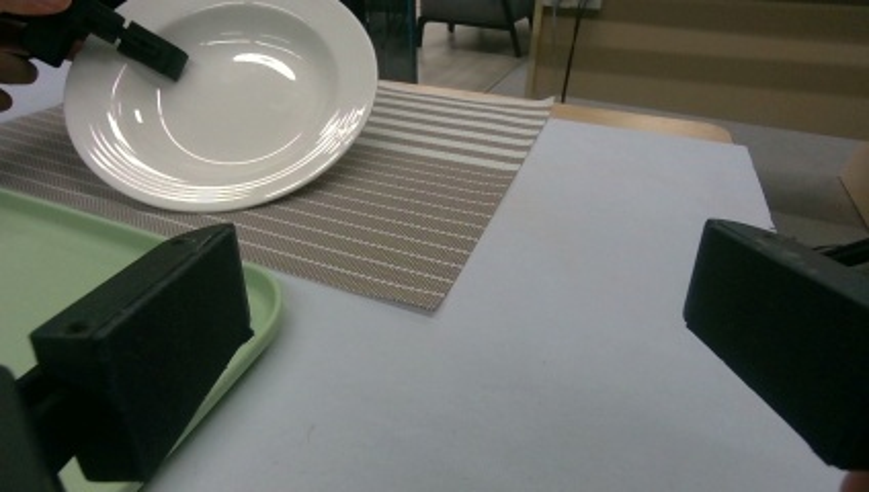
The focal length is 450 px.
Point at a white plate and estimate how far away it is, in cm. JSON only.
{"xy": [205, 142], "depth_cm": 31.1}
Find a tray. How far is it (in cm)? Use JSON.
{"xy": [68, 249], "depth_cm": 24.4}
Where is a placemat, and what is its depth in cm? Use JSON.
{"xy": [376, 232], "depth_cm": 26.0}
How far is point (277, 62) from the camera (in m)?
0.337
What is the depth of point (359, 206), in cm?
28.3
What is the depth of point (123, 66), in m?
0.311
